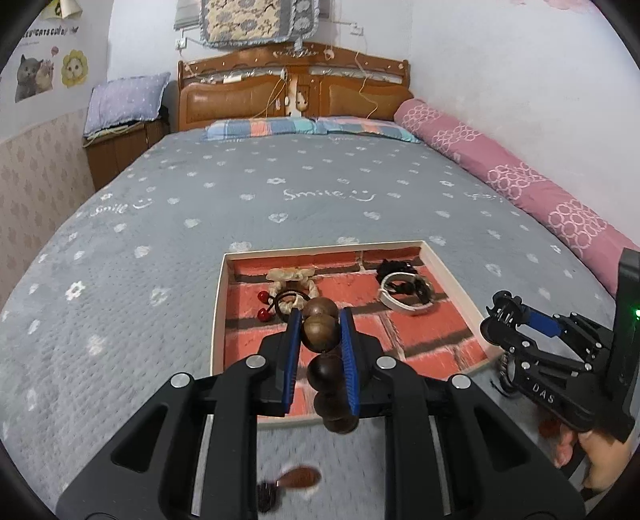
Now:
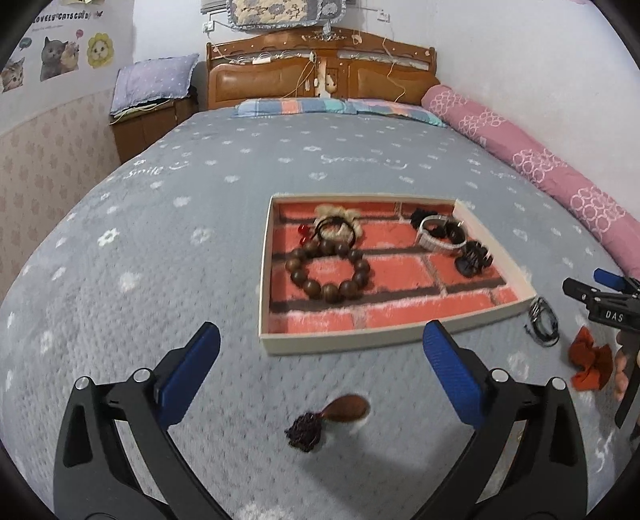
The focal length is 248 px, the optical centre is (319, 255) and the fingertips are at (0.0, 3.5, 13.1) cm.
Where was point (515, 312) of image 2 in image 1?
[479, 368]
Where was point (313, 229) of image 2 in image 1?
[267, 294]
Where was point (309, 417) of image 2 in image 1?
[264, 487]
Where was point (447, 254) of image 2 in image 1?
[409, 314]
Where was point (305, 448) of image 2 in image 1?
[263, 511]
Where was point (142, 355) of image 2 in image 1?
[116, 423]
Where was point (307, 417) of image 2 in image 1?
[262, 486]
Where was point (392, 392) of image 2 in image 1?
[342, 462]
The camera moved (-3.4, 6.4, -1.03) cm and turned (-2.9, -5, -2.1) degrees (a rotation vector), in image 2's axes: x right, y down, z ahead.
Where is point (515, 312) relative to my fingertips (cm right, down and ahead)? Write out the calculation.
Same point in image 1: (479, 368)
Lens distortion: too large to triangulate
Depth ≈ 23.1 cm
Right of the camera ≈ 24.2 cm
Down from the camera ≈ 7.1 cm
Offset = (right, down, depth) - fingertips = (24.2, 7.1, 23.1) - (0.0, 3.5, 13.1) = (24.2, 3.6, 10.0) cm
Between the fingers? no
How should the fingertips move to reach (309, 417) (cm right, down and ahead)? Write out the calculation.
Same point in image 1: (264, 487)
Lens distortion: too large to triangulate
Depth ≈ 15.9 cm
Right of the camera ≈ -0.8 cm
Down from the camera ≈ 12.4 cm
Offset = (right, down, depth) - fingertips = (-0.8, 12.4, 15.9) - (0.0, 3.5, 13.1) = (-0.8, 8.9, 2.8) cm
Between the fingers? no
